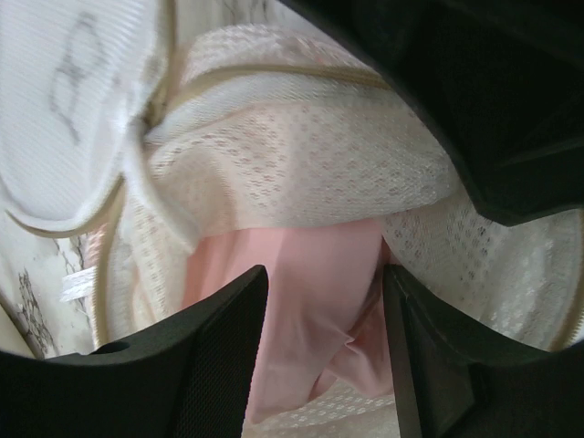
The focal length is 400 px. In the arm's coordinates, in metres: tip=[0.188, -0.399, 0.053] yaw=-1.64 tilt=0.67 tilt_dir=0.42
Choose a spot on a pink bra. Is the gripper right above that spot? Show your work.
Pink bra: pixel (309, 310)
Where the gripper would land: (324, 273)
Error right in the image: about -0.002 m
Error up in the image: about -0.012 m
Image right, in the arm's axes = (cos(yaw), sin(yaw)) = (cos(-1.64), sin(-1.64)) = (-0.069, -0.998)
Image up, in the arm's axes = (-sin(yaw), cos(yaw)) = (0.998, -0.069)
Move = error right * image right + error up * image up = -0.002 * (-0.069, -0.998) + (-0.012) * (0.998, -0.069) = (-0.012, 0.003) m
Goal = tip + move = (0.188, -0.399) + (-0.012, 0.003) = (0.176, -0.396) m
Distance to move = sqrt((-0.012)^2 + 0.003^2) = 0.012 m
Lined up (within 0.02 m)? 0.012 < 0.02, so yes
